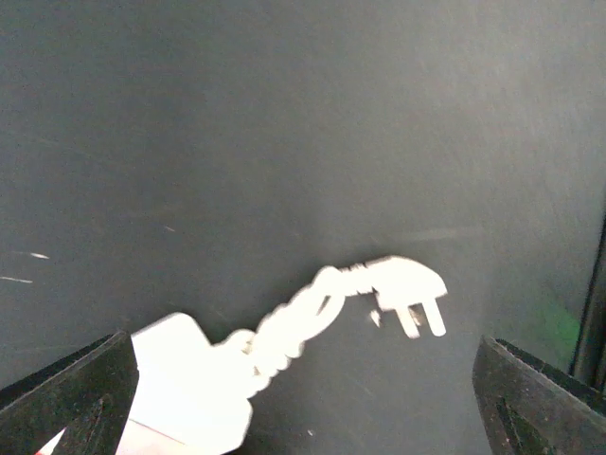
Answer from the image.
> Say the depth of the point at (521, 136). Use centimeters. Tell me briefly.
The point at (521, 136) sits 18 cm from the camera.
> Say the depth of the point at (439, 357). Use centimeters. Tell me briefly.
The point at (439, 357) sits 21 cm from the camera.
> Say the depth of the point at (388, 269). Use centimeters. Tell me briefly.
The point at (388, 269) sits 19 cm from the camera.
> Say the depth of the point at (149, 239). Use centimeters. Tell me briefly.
The point at (149, 239) sits 21 cm from the camera.
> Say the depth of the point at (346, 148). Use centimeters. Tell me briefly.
The point at (346, 148) sits 19 cm from the camera.
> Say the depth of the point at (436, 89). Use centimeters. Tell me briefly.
The point at (436, 89) sits 18 cm from the camera.
